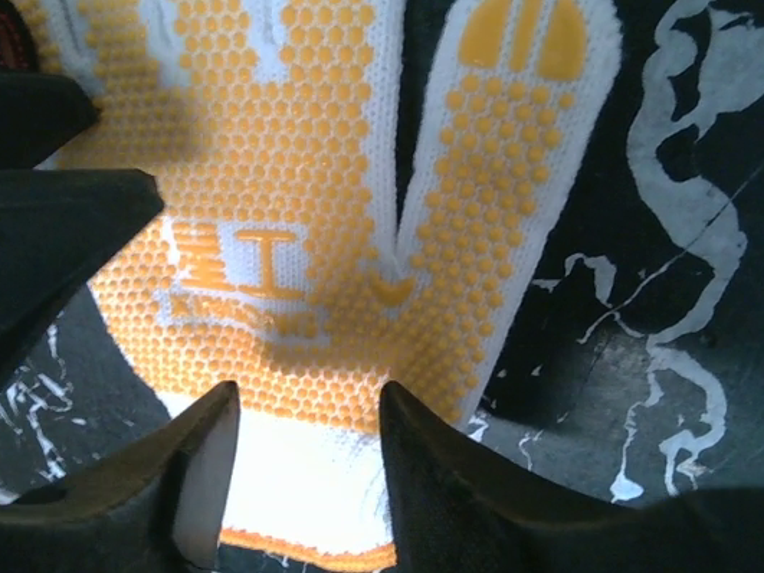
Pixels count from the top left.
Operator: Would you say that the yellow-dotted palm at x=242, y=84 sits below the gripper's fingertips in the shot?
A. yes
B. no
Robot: B
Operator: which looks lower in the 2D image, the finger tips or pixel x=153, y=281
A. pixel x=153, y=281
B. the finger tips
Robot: B
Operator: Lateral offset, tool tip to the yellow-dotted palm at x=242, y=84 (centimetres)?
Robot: 1.5 centimetres left
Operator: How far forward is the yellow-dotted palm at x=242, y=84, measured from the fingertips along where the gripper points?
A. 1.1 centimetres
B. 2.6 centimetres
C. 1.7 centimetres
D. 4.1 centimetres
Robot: D
